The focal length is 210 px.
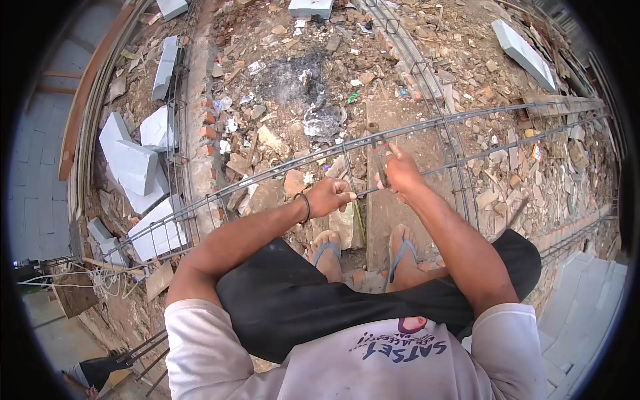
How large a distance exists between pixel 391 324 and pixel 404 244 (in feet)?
1.30

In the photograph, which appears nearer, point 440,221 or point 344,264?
point 440,221

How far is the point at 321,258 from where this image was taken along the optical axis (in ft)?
2.13

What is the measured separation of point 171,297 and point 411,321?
36.4 cm

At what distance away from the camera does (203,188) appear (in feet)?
2.25

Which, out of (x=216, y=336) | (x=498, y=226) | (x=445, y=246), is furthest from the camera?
(x=498, y=226)

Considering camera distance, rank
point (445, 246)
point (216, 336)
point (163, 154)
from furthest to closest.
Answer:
1. point (163, 154)
2. point (445, 246)
3. point (216, 336)

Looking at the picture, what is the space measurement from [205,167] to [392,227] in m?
0.73

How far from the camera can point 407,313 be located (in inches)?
11.62

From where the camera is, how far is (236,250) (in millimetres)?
290

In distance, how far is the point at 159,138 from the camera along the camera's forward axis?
2.140 ft

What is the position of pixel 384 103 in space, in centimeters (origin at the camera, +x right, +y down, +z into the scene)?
(23.6, -39.1, 68.7)

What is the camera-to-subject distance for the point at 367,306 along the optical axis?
0.31 m

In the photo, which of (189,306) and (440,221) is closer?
(189,306)

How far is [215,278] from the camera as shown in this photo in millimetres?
256

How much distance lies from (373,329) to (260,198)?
0.61 meters

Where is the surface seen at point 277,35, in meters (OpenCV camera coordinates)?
(-0.221, -0.824, 0.720)

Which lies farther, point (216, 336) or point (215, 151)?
point (215, 151)

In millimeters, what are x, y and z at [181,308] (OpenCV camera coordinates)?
(-174, 126, 182)

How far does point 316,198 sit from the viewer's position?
1.327ft

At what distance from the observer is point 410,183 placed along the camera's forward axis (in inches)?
13.31

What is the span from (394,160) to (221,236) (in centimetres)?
34.0

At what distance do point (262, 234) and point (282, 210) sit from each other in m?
0.06
